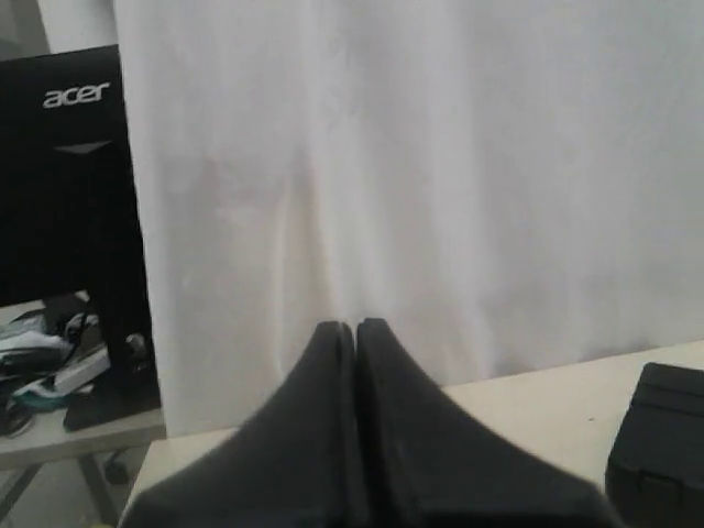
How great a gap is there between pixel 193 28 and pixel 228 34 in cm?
3.9

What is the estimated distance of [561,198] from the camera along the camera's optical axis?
724 mm

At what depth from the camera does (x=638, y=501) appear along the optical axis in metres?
0.448

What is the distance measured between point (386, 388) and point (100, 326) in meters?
0.862

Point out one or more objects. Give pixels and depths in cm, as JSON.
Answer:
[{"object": "black Acer monitor", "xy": [66, 175], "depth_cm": 77.4}, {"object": "cluttered side desk", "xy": [55, 363], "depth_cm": 98.9}, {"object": "case", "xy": [659, 444], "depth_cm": 47.3}]

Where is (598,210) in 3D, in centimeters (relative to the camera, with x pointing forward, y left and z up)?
(73.3, -33.5, 3.9)

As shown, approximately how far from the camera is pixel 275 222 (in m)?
0.668

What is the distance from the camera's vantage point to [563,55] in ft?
2.265

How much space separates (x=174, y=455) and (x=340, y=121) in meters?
0.466

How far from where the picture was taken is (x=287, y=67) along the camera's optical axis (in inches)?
25.01

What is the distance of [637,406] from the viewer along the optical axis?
0.532 m

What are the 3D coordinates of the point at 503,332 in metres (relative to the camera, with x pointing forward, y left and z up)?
(0.752, -0.212, -0.129)

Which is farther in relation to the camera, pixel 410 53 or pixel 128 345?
pixel 128 345

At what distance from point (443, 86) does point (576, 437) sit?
0.437 metres

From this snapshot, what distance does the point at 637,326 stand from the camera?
2.530 ft

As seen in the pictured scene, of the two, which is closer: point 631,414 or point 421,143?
point 631,414

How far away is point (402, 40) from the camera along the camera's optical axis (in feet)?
2.171

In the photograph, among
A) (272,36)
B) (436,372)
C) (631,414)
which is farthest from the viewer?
(436,372)
